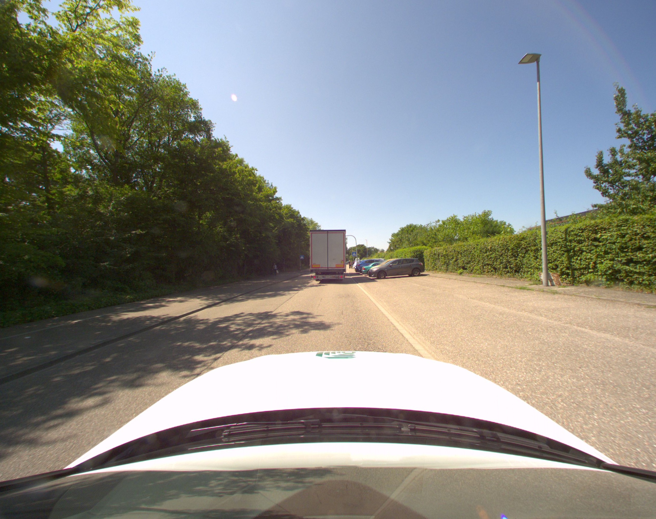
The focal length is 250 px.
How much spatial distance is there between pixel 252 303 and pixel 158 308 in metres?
3.49

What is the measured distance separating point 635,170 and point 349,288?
40.5ft

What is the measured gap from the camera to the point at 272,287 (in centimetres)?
1799

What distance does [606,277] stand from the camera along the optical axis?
25.2 feet

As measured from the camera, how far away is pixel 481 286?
1111 cm

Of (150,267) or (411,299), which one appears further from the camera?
(150,267)

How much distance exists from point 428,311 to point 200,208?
15.3m

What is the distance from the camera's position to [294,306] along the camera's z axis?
893 cm

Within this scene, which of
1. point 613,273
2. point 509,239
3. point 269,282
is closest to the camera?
point 613,273

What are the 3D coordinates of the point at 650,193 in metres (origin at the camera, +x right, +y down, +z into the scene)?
(10.33, -2.07, 7.98)

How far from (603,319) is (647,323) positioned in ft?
1.73

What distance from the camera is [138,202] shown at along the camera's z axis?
14.2 m

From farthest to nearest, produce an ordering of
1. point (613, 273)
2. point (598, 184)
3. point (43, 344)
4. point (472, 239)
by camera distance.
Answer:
point (472, 239) → point (598, 184) → point (613, 273) → point (43, 344)

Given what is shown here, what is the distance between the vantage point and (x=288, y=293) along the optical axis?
43.7ft

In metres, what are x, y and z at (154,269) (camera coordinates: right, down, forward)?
(-11.29, 0.72, 15.60)

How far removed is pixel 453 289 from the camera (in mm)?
10790

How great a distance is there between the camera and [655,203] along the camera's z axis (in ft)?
25.9

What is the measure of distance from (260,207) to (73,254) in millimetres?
10979

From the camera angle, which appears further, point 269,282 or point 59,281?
point 269,282

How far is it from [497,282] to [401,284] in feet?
15.3

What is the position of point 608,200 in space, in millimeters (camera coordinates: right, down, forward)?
(9682, -2008, 8614)

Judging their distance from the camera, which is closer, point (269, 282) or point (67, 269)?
point (67, 269)

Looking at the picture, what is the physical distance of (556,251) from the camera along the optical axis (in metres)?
9.35
